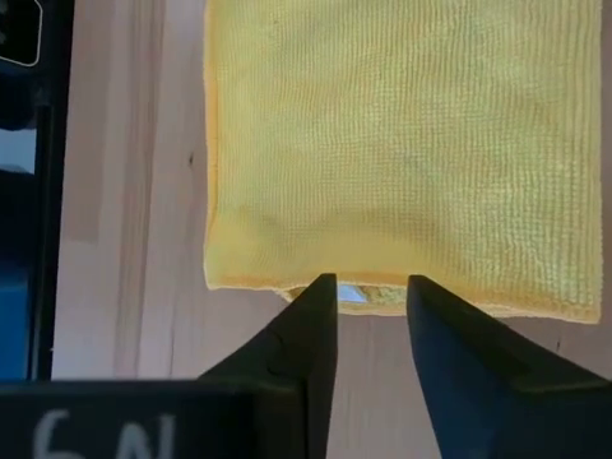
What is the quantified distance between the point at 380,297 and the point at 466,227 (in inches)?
1.64

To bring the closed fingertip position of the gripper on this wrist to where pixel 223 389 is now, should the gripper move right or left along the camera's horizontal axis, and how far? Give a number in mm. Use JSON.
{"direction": "left", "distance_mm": 26}

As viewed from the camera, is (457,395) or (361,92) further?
(361,92)

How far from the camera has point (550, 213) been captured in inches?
4.52

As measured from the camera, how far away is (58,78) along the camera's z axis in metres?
0.282

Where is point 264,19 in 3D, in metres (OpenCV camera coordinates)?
(-0.017, -0.089, 0.175)

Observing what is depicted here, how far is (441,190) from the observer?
0.134 metres

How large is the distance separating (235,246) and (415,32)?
0.365 feet

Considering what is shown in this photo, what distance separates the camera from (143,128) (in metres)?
0.239

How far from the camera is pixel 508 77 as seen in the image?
0.122 m

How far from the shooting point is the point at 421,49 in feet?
0.450

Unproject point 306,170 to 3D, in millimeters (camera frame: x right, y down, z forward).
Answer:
(1, -23, 164)

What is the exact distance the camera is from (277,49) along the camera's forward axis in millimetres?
172

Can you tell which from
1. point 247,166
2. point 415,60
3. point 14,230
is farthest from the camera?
point 14,230

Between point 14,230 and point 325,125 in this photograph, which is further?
point 14,230

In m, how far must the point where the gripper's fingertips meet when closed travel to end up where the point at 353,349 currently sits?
0.067

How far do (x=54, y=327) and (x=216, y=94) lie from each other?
21.0 cm

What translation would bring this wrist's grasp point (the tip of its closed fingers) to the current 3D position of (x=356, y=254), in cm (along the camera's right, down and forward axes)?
(0.0, -1.0, 4.4)

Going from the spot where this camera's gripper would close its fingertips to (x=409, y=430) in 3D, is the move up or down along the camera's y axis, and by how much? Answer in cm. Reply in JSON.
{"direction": "down", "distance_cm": 5.8}

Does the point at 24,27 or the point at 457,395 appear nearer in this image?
the point at 457,395

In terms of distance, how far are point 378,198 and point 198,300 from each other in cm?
11.7

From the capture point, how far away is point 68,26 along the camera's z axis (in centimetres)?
27.9

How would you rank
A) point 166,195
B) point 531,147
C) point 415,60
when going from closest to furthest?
point 531,147, point 415,60, point 166,195

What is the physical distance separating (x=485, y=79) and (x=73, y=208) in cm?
25.9

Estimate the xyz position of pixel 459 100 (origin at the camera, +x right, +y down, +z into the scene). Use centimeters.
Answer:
(5.0, -4.2, 13.0)

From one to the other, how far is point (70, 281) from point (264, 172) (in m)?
0.181

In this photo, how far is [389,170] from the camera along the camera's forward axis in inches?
5.68
